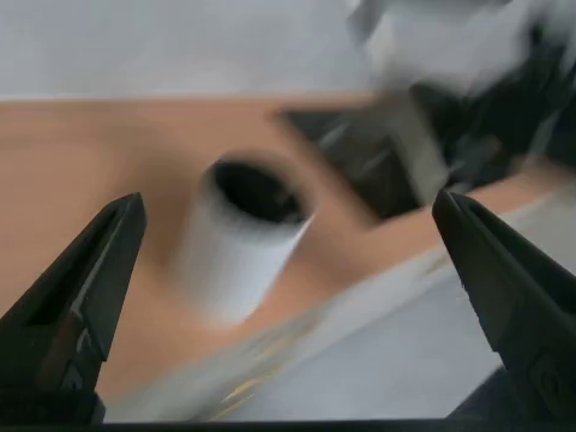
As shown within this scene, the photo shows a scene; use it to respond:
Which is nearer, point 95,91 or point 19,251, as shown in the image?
point 19,251

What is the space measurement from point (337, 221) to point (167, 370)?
1.634 ft

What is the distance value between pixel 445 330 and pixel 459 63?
122.1cm

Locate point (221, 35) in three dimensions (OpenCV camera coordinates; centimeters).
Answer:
(-16.0, -42.8, 91.3)

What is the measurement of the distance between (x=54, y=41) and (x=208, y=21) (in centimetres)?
32.6

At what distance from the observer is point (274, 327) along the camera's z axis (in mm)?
591

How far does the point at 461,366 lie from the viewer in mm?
1841

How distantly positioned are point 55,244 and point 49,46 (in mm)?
405

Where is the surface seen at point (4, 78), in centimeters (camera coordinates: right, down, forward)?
(-53.1, -25.8, 68.4)

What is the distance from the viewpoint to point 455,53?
5.078 feet

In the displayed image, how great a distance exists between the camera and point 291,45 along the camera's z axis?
1082mm

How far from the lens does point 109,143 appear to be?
0.728 metres

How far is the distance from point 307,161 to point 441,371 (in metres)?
1.301

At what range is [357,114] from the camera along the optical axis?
1315 millimetres

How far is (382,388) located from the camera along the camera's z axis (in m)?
1.560

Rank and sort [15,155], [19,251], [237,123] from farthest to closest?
[237,123]
[15,155]
[19,251]

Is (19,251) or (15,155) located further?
(15,155)

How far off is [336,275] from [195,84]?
59.9cm

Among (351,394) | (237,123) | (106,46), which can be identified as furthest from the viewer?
(351,394)

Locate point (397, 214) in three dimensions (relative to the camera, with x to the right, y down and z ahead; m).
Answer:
(0.274, -0.004, 1.002)

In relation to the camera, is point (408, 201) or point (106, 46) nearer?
point (106, 46)

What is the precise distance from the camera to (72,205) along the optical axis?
597 millimetres

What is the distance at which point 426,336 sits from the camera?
72.48 inches
